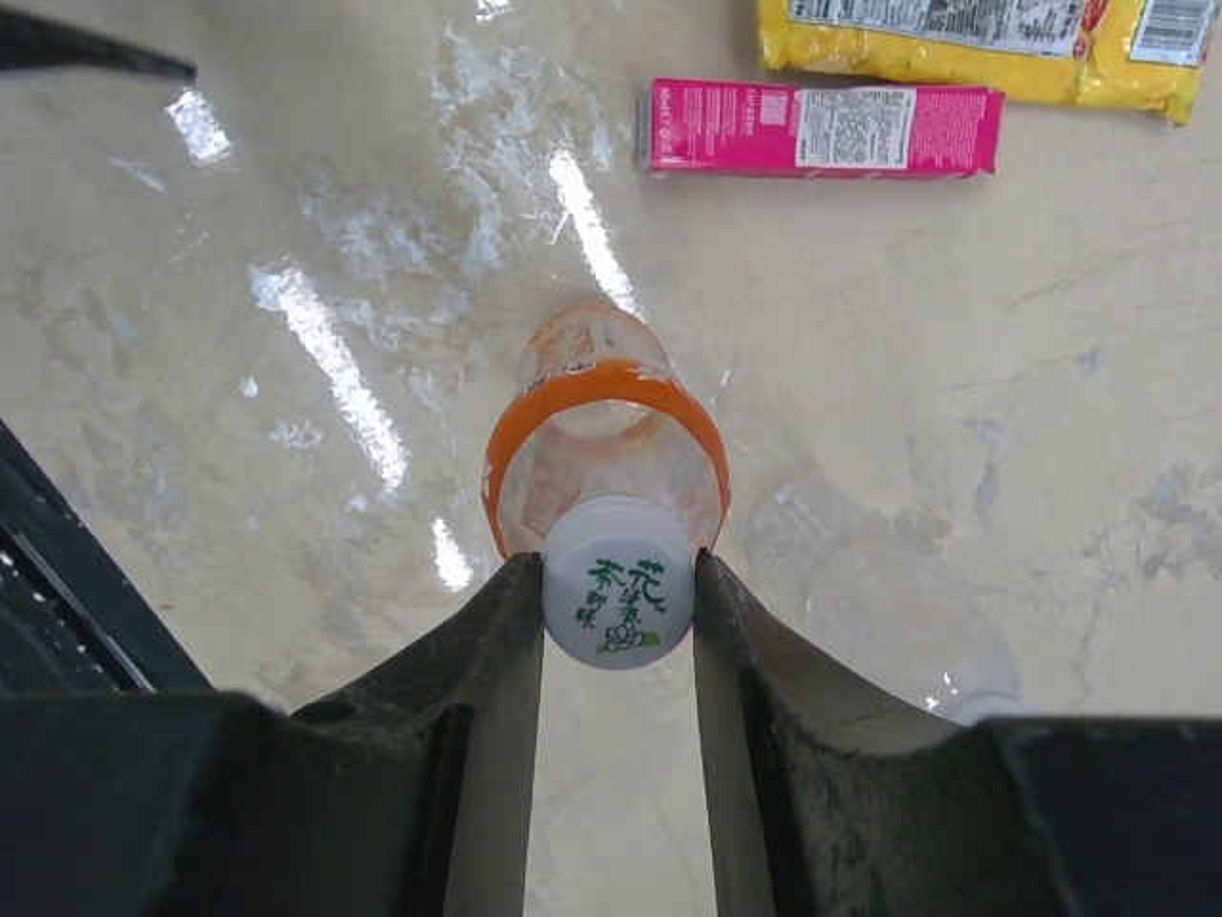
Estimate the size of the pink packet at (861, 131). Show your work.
Actual size ≈ 16.8 cm
Endpoints: (639, 125), (998, 135)
Size in pixels = sqrt((998 - 639)^2 + (135 - 125)^2) = 359 px
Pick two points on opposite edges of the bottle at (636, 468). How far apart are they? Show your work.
Actual size ≈ 5.8 cm
Endpoints: (500, 552), (712, 423)
Size in pixels = sqrt((712 - 500)^2 + (552 - 423)^2) = 248 px
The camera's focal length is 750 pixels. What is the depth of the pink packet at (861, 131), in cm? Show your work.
Depth = focal length * actual size / size in pixels = 750 * 16.8 / 359 = 35.1 cm
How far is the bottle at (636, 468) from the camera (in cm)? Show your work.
Depth = focal length * actual size / size in pixels = 750 * 5.8 / 248 = 17.5 cm
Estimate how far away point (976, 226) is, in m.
0.390
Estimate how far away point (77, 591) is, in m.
0.380
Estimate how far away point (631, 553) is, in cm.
13.4
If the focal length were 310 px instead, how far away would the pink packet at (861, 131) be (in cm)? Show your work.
Depth = focal length * actual size / size in pixels = 310 * 16.8 / 359 = 14.5 cm
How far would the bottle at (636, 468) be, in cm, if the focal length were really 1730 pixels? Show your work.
Depth = focal length * actual size / size in pixels = 1730 * 5.8 / 248 = 40.5 cm
